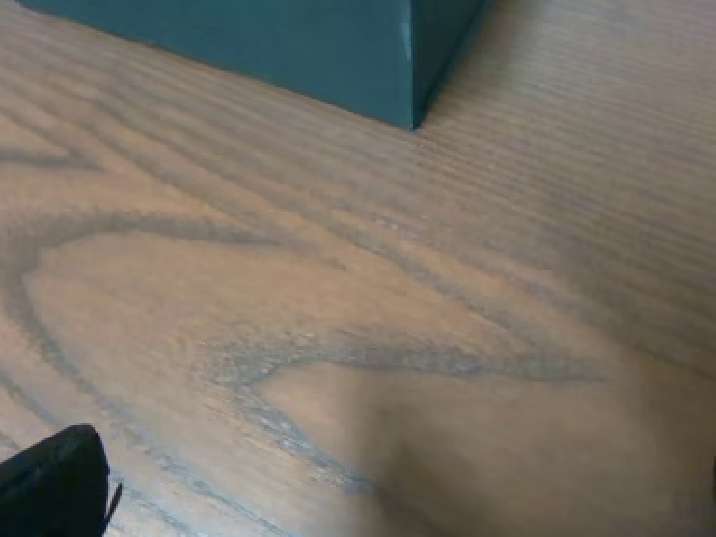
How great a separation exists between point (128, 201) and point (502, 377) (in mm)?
147

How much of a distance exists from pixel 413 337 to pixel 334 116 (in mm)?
96

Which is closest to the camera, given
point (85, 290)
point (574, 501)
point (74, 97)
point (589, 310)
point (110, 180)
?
point (574, 501)

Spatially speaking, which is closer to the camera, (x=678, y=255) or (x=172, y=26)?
(x=678, y=255)

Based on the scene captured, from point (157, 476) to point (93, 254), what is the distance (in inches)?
3.24

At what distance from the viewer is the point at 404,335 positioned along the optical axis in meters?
0.198

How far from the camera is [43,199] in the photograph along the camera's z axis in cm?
23.8

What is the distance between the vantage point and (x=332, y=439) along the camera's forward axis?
18.6 centimetres

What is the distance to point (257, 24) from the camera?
0.220 metres

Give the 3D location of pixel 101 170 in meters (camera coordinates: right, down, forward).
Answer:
(-0.096, -0.037, 0.241)

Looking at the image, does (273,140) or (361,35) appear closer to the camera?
(361,35)

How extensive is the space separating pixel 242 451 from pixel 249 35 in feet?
0.470

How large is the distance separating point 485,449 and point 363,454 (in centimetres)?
3.5

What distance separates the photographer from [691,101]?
23.0 centimetres

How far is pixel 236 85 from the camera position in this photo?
255 millimetres

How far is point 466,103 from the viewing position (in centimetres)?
24.0

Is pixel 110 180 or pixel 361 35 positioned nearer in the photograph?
pixel 361 35

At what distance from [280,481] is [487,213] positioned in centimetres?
10.9

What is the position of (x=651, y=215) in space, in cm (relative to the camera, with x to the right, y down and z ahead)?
(10.2, -1.8, 20.9)

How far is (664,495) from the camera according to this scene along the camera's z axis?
16.9 centimetres

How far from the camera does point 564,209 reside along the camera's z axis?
0.214m

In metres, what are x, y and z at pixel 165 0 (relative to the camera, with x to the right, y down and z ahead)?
(-0.072, -0.100, 0.234)

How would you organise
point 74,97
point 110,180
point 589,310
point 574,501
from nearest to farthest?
point 574,501 < point 589,310 < point 110,180 < point 74,97
